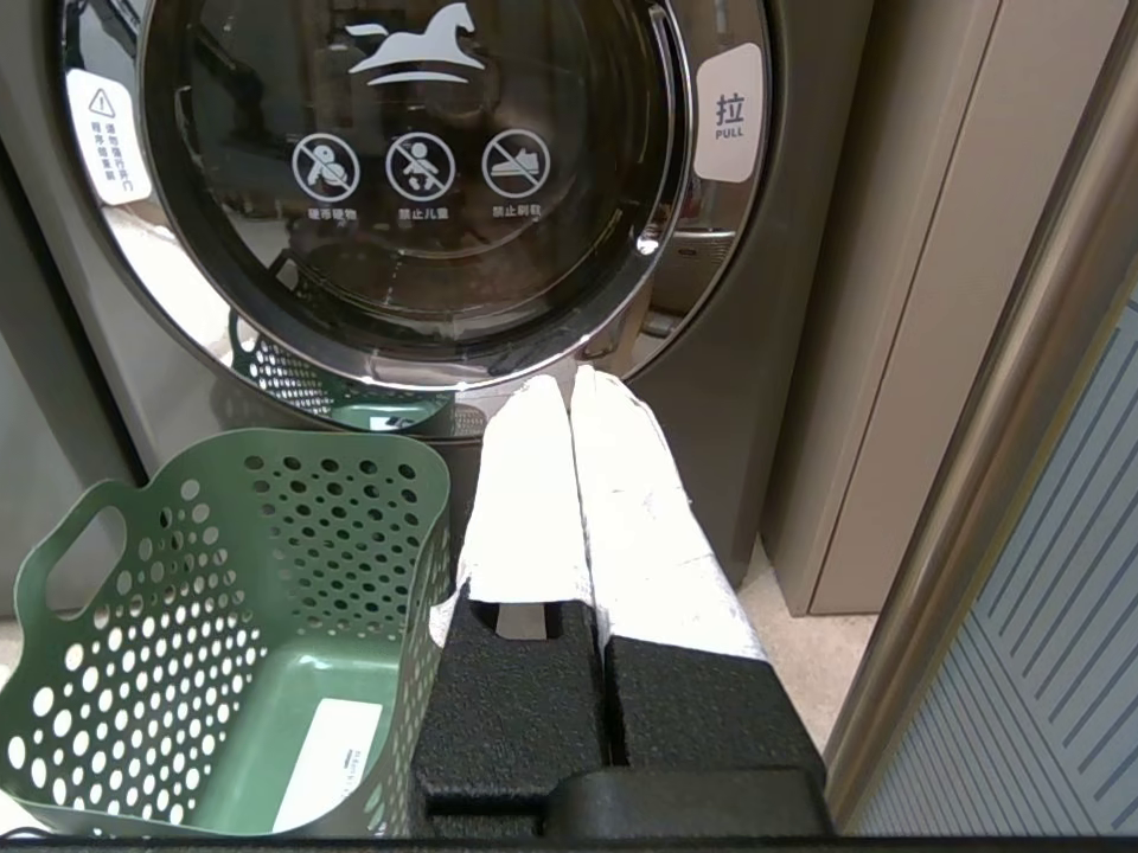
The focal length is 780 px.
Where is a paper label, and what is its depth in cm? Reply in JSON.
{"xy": [730, 78], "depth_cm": 55.8}
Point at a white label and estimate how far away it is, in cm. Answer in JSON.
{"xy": [98, 96], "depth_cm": 56.6}
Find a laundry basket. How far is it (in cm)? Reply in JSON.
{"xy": [209, 709], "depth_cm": 78.1}
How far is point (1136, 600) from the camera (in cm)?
27.5
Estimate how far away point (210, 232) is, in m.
0.633
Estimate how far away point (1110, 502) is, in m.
0.282
